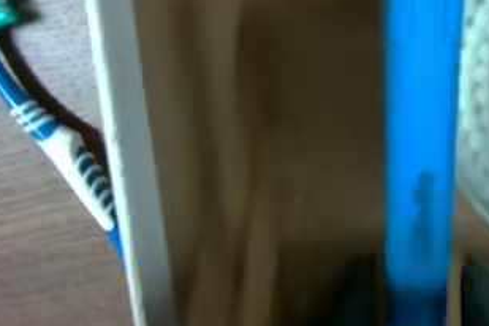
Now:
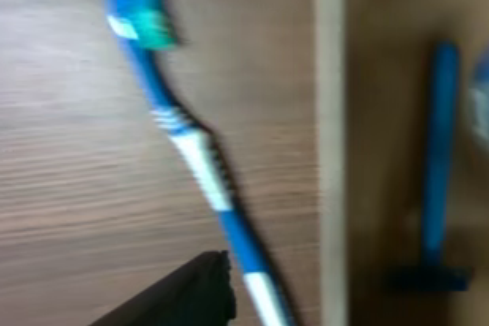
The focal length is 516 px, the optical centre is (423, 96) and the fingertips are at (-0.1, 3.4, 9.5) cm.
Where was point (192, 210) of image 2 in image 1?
[78, 227]
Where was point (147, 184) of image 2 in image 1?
[21, 198]
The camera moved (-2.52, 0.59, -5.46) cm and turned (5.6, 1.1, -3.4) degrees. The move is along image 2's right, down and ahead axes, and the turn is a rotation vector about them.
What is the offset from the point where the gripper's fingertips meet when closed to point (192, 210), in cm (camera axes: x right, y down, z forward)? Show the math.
Same point in image 1: (78, 227)
Lens distortion: small
Without the rotation = (78, 227) rotated by (-5.6, -1.1, 3.4) degrees = (44, 262)
Shift in x = 44 - 192 = -148 px
Pixels from centre = 44 - 423 = -379 px
Depth = (focal length × move right - pixels from centre × move ahead) / shift = (516 × (-2.52) - (-379) × (-5.46)) / (-148) = (-1300.32 - 2069.34) / (-148) = -3369.66 / (-148) = 22.8 cm
Right of the camera = (x - centre x) × depth / focal length = (192 - 423) × 22.8 / 516 = -10.2 cm
Down from the camera = (y - centre y) × depth / focal length = (210 - 96) × 22.8 / 516 = 5.0 cm
Offset = (right, down, depth) - fingertips = (-10.2, 5.0, 22.8) - (-0.1, 3.4, 9.5) = (-10.1, 1.6, 13.3) cm
Would the fingertips close on that exact spot? no
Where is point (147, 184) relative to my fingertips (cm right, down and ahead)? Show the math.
Same point in image 1: (21, 198)
Lens distortion: small
Without the rotation = (21, 198) rotated by (-5.6, -1.1, 3.4) degrees = (-12, 228)
Shift in x = -12 - 147 = -159 px
Pixels from centre = -12 - 423 = -435 px
Depth = (focal length × move right - pixels from centre × move ahead) / shift = (516 × (-2.52) - (-435) × (-5.46)) / (-159) = (-1300.32 - 2375.1) / (-159) = -3675.42 / (-159) = 23.1 cm
Right of the camera = (x - centre x) × depth / focal length = (147 - 423) × 23.1 / 516 = -12.4 cm
Down from the camera = (y - centre y) × depth / focal length = (184 - 96) × 23.1 / 516 = 3.9 cm
Offset = (right, down, depth) - fingertips = (-12.4, 3.9, 23.1) - (-0.1, 3.4, 9.5) = (-12.3, 0.5, 13.6) cm
Would the fingertips close on that exact spot? no
